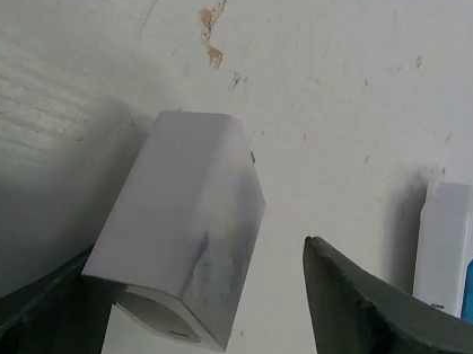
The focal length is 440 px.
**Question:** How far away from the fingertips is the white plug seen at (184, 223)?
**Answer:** Distance is 4.1 cm.

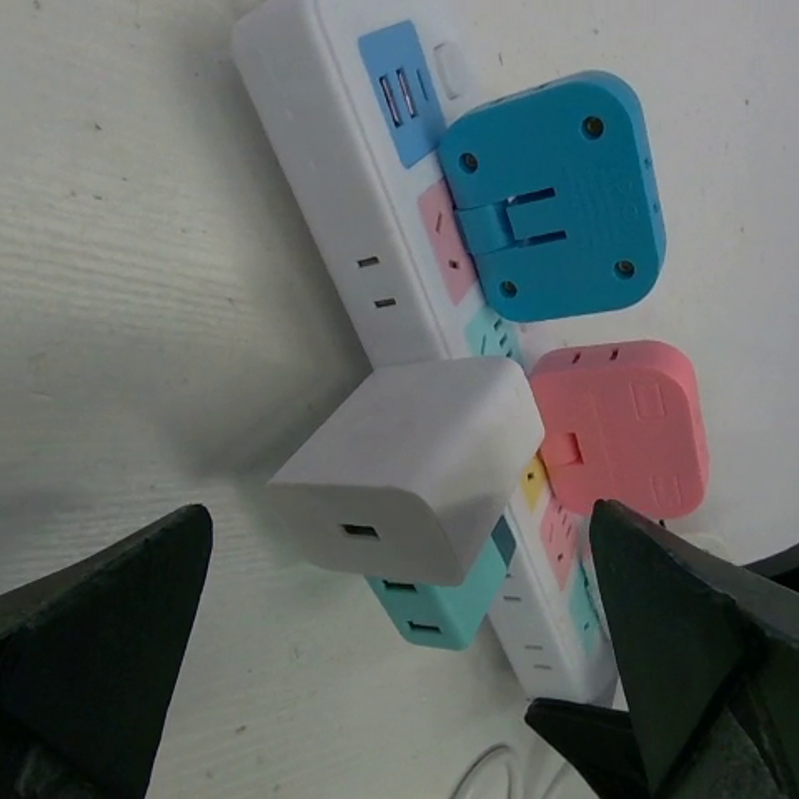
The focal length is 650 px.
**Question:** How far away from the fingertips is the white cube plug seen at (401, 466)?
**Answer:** Distance is 1.0 cm.

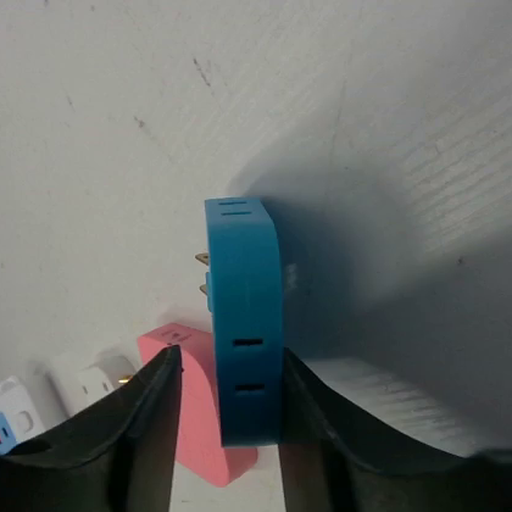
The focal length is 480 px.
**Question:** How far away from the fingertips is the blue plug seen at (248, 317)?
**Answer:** Distance is 3.5 cm.

